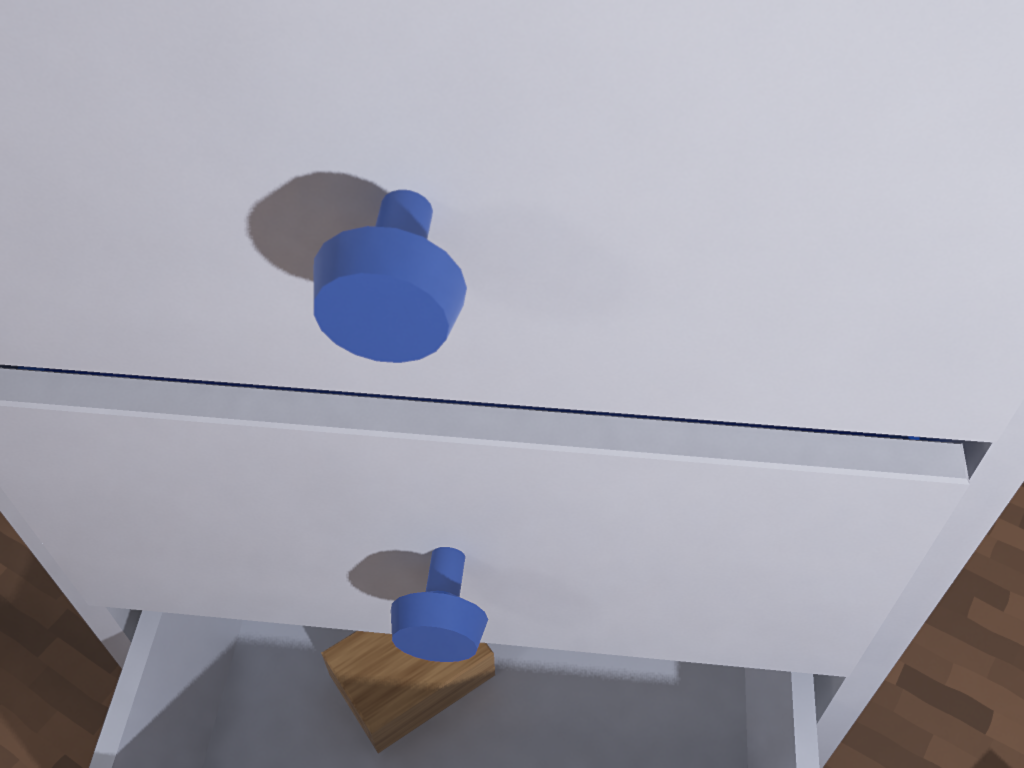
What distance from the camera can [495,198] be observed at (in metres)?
0.198

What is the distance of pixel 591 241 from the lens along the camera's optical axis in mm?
205

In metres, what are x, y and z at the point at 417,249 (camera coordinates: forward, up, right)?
(0.180, 0.023, -0.016)

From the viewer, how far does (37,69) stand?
0.185m

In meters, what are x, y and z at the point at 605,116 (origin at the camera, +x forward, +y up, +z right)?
(0.181, 0.045, 0.016)

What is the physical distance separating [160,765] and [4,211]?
28.1 cm

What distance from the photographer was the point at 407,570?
32.4cm

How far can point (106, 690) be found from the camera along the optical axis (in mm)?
511

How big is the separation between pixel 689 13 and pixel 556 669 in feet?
1.264

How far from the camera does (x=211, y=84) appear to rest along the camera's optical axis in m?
0.184

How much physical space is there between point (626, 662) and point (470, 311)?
31.8cm

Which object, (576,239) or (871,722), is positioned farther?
(871,722)

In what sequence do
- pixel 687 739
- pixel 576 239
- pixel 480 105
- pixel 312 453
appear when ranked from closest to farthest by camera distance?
pixel 480 105 < pixel 576 239 < pixel 312 453 < pixel 687 739

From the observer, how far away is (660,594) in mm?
319

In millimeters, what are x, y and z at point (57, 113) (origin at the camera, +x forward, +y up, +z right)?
(193, 49, -82)

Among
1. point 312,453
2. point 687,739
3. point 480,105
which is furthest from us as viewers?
point 687,739

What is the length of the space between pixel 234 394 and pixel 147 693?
0.609 feet

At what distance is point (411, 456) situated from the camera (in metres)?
0.272

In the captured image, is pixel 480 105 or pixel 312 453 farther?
pixel 312 453

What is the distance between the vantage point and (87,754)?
492mm

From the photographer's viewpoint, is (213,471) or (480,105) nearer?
(480,105)

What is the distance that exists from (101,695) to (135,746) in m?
0.127

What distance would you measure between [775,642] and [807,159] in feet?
0.650
